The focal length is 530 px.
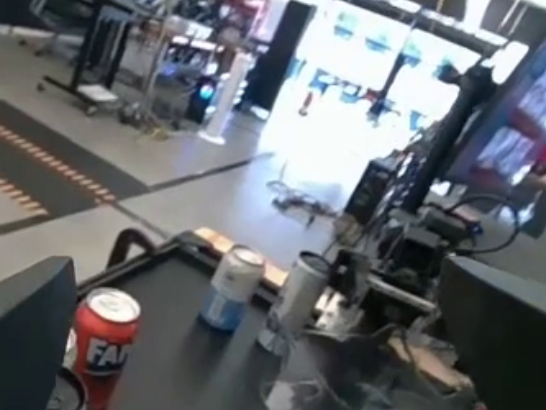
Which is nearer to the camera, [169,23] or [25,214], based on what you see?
[25,214]

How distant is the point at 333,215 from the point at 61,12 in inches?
137.98

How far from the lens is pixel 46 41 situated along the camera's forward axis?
217.32 inches

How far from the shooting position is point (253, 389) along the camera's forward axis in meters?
0.71

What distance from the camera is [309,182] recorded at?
4.89m

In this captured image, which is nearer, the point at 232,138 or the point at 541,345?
the point at 541,345

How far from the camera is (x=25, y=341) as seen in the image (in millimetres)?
80

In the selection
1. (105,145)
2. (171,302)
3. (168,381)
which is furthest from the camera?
(105,145)

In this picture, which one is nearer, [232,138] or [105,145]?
[105,145]

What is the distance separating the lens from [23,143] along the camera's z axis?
10.509ft

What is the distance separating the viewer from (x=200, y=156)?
4473 mm

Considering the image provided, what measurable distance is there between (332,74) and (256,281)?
14.803 feet

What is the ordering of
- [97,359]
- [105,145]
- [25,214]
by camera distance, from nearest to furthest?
[97,359] → [25,214] → [105,145]

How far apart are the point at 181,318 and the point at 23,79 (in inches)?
170.36

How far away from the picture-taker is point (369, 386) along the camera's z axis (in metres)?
0.85

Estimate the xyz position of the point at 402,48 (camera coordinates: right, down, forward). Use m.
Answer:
(1.145, -1.407, 4.857)

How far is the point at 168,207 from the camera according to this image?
3285 millimetres

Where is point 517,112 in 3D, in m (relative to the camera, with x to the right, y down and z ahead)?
(0.583, -0.225, 1.336)

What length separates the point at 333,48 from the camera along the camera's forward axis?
503.6 centimetres

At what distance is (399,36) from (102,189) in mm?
3145

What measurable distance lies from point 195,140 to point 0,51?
2.12 metres

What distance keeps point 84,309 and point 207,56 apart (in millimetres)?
4993

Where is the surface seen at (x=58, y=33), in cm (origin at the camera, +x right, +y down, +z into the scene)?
(-229.6, -183.1, 540.1)
